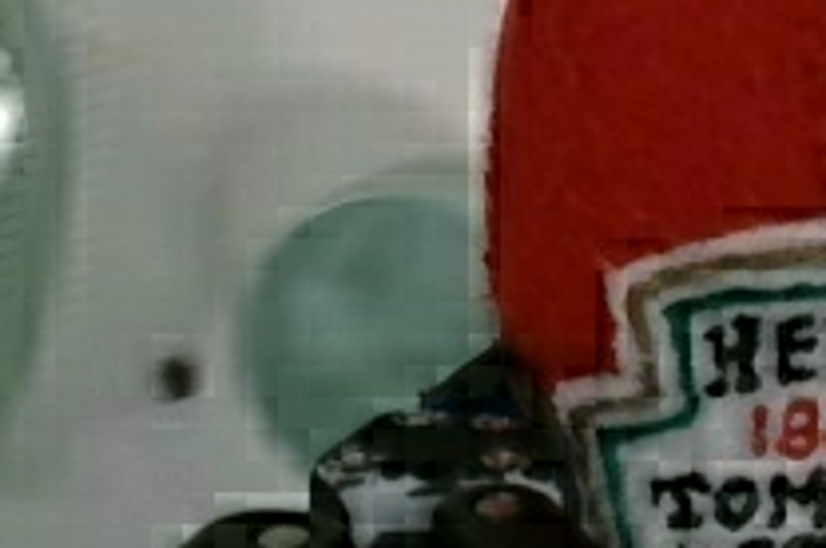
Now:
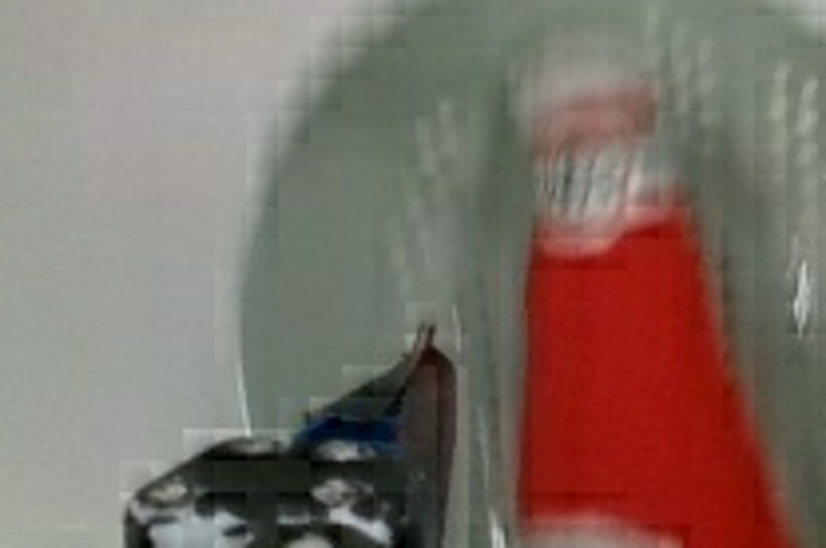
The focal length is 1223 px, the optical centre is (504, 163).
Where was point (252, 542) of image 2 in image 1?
on the gripper
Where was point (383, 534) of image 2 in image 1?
on the gripper
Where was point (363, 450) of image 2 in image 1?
on the gripper
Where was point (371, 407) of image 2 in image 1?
on the gripper
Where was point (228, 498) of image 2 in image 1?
on the gripper
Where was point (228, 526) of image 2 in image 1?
on the gripper
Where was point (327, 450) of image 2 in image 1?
on the gripper
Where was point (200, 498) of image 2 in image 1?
on the gripper
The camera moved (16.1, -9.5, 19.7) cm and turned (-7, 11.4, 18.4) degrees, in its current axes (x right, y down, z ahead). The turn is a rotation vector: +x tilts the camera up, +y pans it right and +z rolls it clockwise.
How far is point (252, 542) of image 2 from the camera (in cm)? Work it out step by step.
In image 1: it moves with the camera, so can't triangulate
Depth by eye ≈ 10.4 cm
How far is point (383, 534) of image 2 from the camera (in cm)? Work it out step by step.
In image 1: it moves with the camera, so can't triangulate
Depth by eye ≈ 10.8 cm
